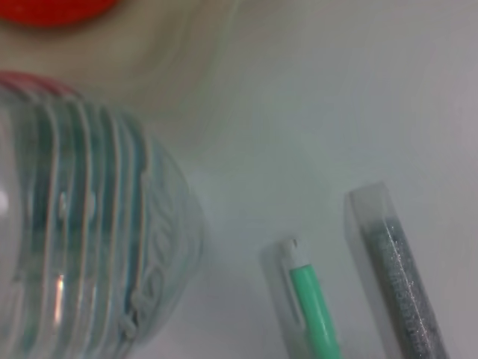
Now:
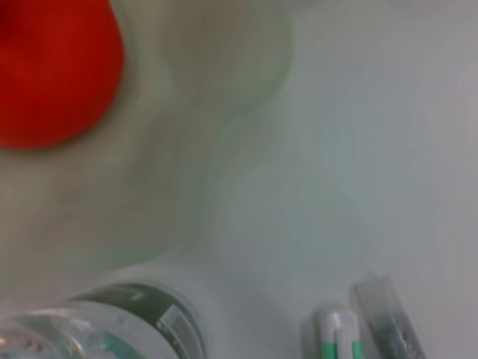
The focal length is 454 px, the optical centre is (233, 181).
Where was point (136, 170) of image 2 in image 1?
[146, 63]
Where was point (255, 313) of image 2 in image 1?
[253, 209]
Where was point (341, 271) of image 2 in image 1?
[339, 176]
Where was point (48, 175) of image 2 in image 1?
[59, 61]
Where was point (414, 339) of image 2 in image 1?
[404, 241]
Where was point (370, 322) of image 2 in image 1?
[362, 227]
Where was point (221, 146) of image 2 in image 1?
[231, 48]
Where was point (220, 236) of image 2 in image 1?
[224, 134]
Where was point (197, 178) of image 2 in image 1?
[205, 77]
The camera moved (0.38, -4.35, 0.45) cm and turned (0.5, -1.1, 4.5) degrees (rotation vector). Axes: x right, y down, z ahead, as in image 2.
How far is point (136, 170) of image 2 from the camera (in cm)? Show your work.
Match in image 1: (146, 63)
Lens distortion: small
Without the rotation = (146, 63) rotated by (-0.5, 1.1, -4.5) degrees = (146, 74)
Parallax in y = 74 - 170 = -96 px
Pixels from centre = 74 - 181 = -107 px
Depth = (focal length * move down - pixels from centre * move ahead) / parallax = (454 * (-4.35) - (-107) * 0.45) / (-96) = (-1974.9 - (-48.15)) / (-96) = -1926.75 / (-96) = 20.1 cm
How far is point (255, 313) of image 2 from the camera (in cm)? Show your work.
Match in image 1: (253, 209)
Lens distortion: small
Without the rotation = (253, 209) rotated by (-0.5, 1.1, -4.5) degrees = (264, 211)
Parallax in y = 211 - 313 = -102 px
Pixels from centre = 211 - 181 = 30 px
Depth = (focal length * move down - pixels from centre * move ahead) / parallax = (454 * (-4.35) - 30 * 0.45) / (-102) = (-1974.9 - 13.5) / (-102) = -1988.4 / (-102) = 19.5 cm
